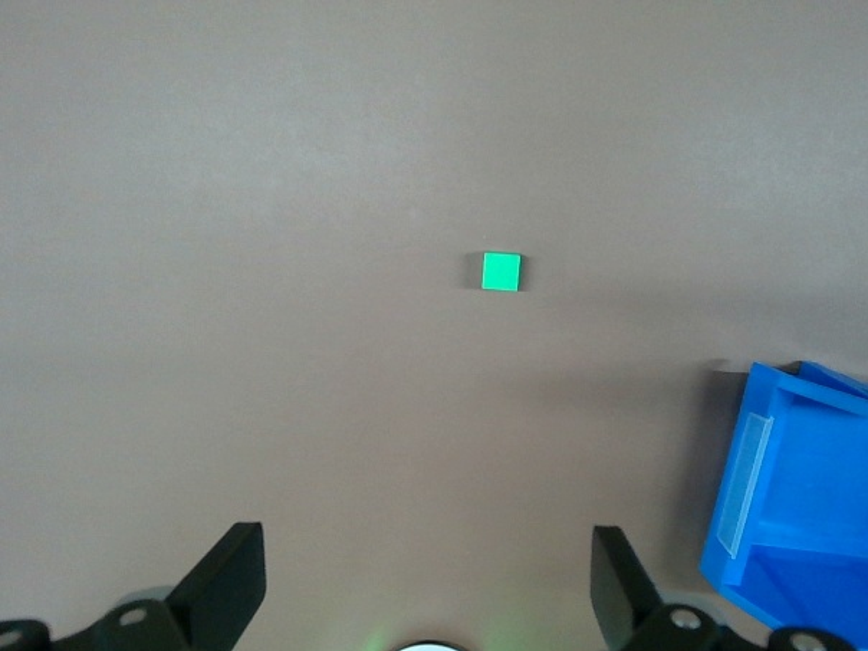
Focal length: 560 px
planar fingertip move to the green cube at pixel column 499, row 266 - 44mm to the right and 111mm up
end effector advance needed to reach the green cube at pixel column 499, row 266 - 401mm
